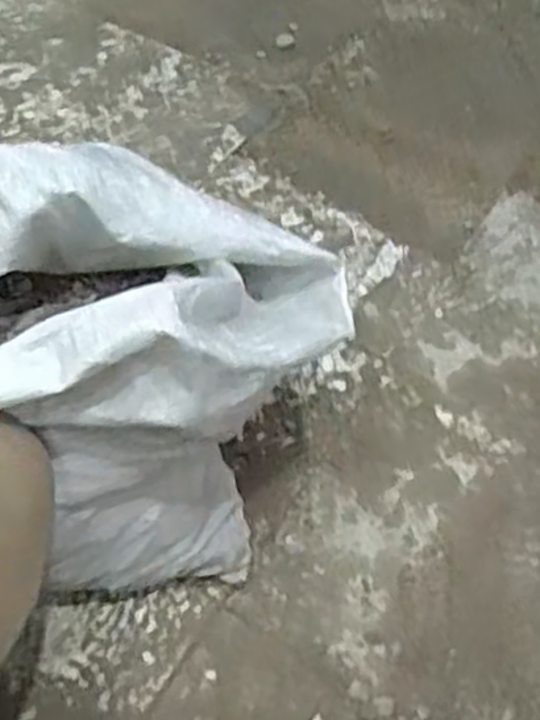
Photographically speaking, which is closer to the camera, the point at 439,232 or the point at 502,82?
the point at 439,232

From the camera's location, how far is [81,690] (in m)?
0.734

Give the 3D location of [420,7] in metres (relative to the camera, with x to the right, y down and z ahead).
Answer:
(0.215, -0.507, 1.301)

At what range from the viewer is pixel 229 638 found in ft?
2.505

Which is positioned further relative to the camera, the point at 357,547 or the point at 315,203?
the point at 315,203

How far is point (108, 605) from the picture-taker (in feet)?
2.532

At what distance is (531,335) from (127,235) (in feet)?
1.526

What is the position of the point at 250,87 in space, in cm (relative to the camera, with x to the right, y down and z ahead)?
(-2.7, -36.6, 120.7)

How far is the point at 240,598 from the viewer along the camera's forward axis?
782 millimetres

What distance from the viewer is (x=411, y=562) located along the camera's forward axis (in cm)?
81.2

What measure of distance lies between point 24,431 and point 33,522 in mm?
64

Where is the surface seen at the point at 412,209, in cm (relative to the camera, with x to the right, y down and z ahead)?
(16.3, -17.6, 106.3)

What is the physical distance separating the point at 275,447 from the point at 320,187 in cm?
36.8

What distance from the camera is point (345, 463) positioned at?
34.06 inches

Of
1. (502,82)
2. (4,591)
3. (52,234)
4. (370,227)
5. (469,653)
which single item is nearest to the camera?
(4,591)

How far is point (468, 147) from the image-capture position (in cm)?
113.7

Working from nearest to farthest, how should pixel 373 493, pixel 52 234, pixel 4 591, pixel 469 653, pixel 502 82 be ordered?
pixel 4 591
pixel 52 234
pixel 469 653
pixel 373 493
pixel 502 82

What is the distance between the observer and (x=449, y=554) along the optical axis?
2.680 feet

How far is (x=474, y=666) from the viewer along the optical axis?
2.478ft

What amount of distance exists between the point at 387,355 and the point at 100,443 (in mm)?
371

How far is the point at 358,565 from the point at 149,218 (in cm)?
35.0

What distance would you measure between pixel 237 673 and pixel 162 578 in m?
0.095

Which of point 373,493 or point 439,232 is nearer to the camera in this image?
point 373,493
